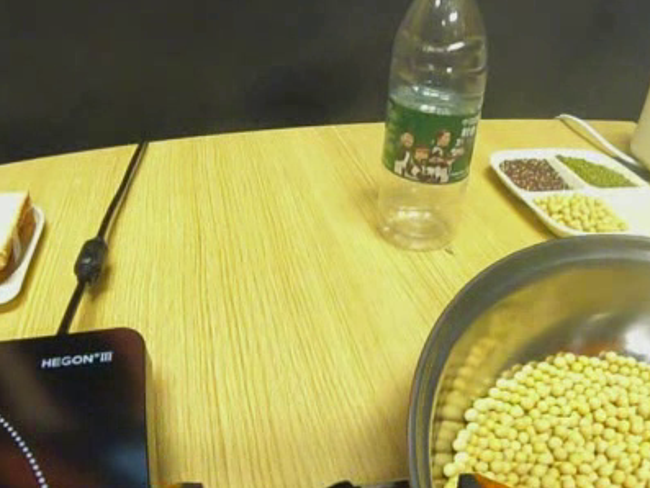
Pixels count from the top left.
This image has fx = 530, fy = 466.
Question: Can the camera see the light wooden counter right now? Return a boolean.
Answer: true

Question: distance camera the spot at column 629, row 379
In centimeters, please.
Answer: 24.5 centimetres

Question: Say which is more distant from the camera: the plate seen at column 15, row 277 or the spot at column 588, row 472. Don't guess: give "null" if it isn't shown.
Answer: the plate seen at column 15, row 277

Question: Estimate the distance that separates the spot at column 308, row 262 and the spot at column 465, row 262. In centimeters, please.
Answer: 10.8 centimetres

